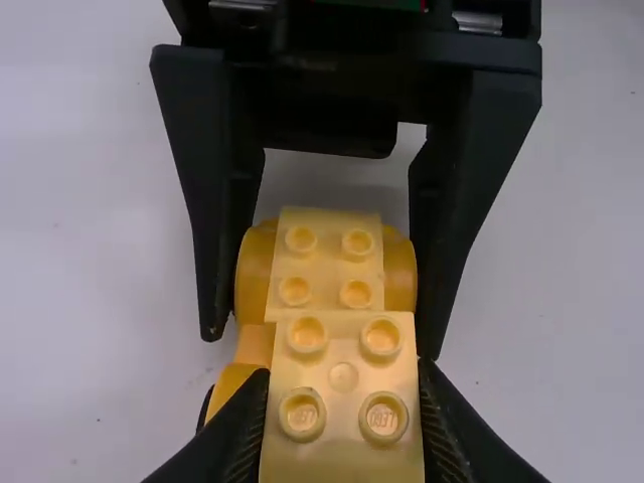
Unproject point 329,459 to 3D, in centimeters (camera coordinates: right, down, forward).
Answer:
(0.0, 4.2, 7.7)

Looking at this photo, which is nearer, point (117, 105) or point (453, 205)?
point (453, 205)

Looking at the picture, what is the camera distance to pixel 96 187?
0.558 feet

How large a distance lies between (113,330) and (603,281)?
0.19m

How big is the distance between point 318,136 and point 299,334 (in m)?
0.08

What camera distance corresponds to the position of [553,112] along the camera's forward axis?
0.21 meters

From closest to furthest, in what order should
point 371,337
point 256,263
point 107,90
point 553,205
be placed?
point 371,337 < point 256,263 < point 553,205 < point 107,90

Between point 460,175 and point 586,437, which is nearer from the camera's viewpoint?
point 460,175

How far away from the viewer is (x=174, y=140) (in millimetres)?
99

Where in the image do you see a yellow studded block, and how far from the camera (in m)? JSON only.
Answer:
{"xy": [344, 372], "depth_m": 0.085}

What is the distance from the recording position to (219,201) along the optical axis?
0.344ft

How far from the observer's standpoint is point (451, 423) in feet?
0.22

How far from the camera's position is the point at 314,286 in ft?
0.34

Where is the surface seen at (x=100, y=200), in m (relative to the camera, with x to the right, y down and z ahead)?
(-0.099, -0.019, 0.167)

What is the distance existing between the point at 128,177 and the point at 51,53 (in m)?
0.11

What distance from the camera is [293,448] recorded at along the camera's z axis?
7.8 centimetres

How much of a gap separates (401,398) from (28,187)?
17.8cm

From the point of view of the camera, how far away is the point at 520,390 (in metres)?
0.13
